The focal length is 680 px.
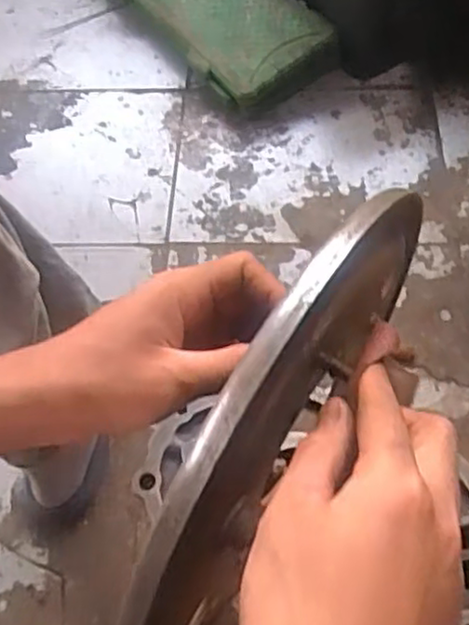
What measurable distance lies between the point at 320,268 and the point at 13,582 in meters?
0.64

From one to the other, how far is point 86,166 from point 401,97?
519mm

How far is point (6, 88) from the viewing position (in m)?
1.10

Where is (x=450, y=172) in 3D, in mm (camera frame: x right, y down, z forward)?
(322, -209, 975)

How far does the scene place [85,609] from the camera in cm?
77.6

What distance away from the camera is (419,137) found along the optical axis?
39.54 inches

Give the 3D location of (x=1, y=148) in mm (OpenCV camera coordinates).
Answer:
(-364, -259, 1041)

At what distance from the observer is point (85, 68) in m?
1.11

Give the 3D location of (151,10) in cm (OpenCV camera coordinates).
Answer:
(-14.5, -52.1, 110.0)

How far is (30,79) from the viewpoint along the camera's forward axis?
110.5cm

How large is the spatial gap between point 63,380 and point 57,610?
0.55 m

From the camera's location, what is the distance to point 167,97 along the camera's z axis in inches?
42.37

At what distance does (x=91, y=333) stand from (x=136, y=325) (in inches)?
0.84

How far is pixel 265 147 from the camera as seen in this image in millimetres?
1019

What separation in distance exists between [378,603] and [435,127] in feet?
2.99

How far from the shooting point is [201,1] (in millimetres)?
1066

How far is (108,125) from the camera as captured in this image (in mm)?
1055

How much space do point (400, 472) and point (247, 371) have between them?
6.9 cm
